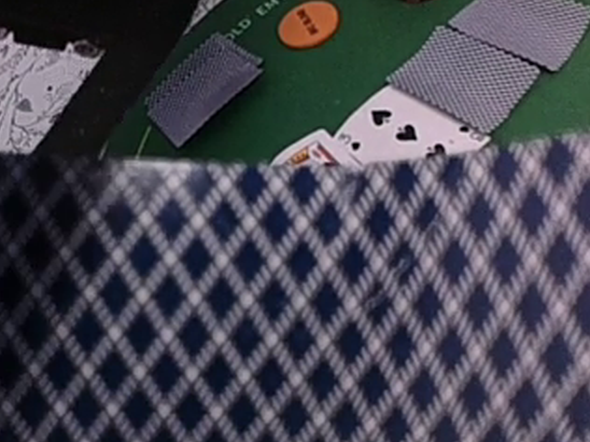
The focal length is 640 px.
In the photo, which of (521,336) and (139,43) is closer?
(521,336)

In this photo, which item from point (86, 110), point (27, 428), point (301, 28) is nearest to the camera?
point (27, 428)

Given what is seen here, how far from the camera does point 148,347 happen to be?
4.7 cm

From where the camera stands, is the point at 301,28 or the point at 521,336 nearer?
the point at 521,336

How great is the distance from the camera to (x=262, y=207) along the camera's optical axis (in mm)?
49

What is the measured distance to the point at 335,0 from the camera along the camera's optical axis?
482 millimetres

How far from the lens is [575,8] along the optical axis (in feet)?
1.282

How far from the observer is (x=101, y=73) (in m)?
0.114

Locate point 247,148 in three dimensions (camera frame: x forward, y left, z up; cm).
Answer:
(43.6, 3.2, 5.0)

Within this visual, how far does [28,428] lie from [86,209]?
0.018 m

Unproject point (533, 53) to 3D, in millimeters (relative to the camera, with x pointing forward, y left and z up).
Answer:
(384, -156, 106)

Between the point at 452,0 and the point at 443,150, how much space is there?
0.440ft

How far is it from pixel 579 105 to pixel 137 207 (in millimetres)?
367

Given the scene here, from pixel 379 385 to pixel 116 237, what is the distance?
2.4 centimetres

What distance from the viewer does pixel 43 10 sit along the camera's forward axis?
11.3cm

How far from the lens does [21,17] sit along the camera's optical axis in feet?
0.367

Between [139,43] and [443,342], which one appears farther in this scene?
[139,43]

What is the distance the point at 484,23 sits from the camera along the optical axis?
41.0 centimetres

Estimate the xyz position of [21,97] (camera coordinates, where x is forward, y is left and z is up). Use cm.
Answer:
(59.2, 27.3, 12.7)

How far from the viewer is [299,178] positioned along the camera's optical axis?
0.050 meters

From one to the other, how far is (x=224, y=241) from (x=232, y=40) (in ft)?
1.576

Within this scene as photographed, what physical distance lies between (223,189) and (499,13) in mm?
415

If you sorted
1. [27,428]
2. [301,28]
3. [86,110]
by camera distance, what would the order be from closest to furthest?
[27,428] < [86,110] < [301,28]
